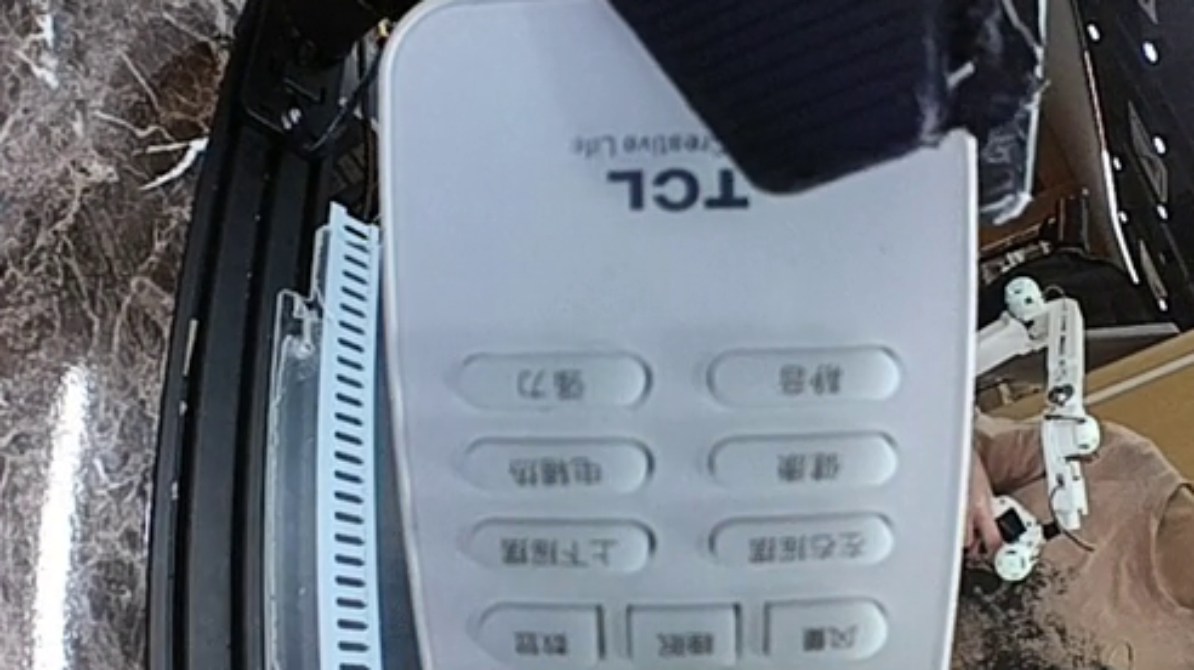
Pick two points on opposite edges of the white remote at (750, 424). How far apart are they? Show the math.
Real span ≈ 5.4 cm
Edge pixels: (394, 424), (969, 424)
Span in the image = 969 - 394 = 575 px
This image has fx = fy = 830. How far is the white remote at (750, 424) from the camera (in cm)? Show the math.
Distance = focal length · real span / span in the image = 830 · 5.4 / 575 = 7.8 cm
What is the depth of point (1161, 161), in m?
4.424
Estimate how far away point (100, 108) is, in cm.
33.7
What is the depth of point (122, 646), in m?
0.257
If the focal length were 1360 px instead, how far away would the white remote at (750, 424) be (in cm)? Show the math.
Distance = focal length · real span / span in the image = 1360 · 5.4 / 575 = 12.8 cm
